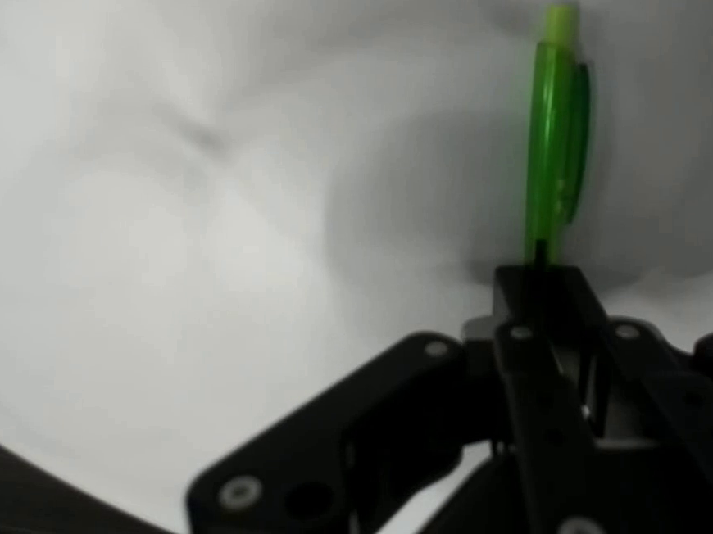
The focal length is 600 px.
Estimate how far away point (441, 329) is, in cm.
18.2
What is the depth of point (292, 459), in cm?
9.0
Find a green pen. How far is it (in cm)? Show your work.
Pixel: (553, 141)
Edges: (550, 262), (569, 0)
Span in the image = sqrt((569 - 550)^2 + (262 - 0)^2) = 263 px
Physical span: about 6.8 cm
Depth = focal length * physical span / span in the image = 600 * 6.8 / 263 = 15.5 cm
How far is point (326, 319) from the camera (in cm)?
17.9
